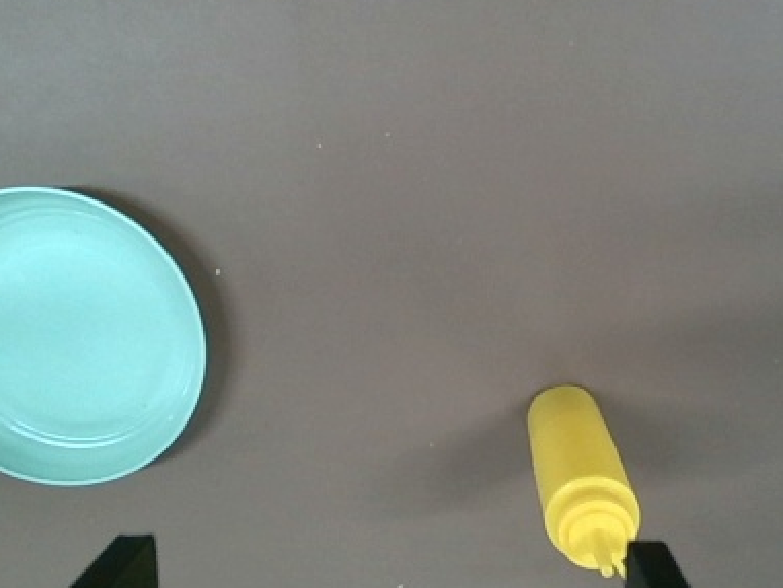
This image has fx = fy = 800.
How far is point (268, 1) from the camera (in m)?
0.475
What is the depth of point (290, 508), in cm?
55.3
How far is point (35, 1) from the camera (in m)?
0.478
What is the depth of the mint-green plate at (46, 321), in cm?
53.6
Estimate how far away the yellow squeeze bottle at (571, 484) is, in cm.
40.0
